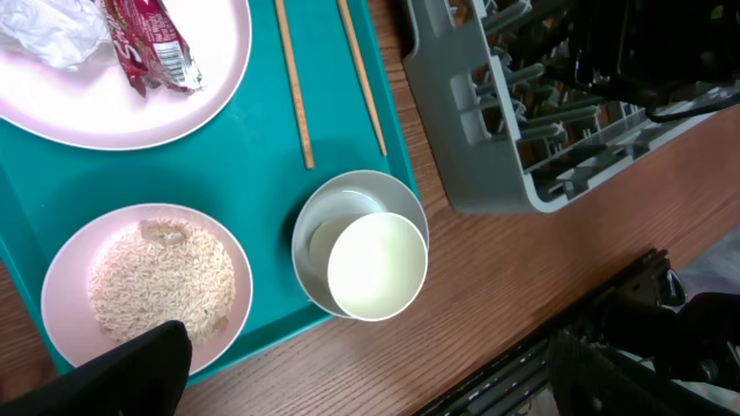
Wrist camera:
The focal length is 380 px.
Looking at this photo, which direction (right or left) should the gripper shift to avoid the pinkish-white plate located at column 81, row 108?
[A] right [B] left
[A] right

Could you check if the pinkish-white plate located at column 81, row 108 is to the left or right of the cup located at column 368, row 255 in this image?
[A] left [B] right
[A] left

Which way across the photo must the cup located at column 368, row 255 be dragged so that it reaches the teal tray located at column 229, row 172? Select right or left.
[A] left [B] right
[A] left

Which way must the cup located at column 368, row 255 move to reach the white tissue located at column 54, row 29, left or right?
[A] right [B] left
[B] left

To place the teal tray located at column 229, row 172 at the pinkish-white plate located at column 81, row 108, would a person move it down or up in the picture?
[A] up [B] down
[A] up

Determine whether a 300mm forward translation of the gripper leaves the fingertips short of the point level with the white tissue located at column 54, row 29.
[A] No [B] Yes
[A] No

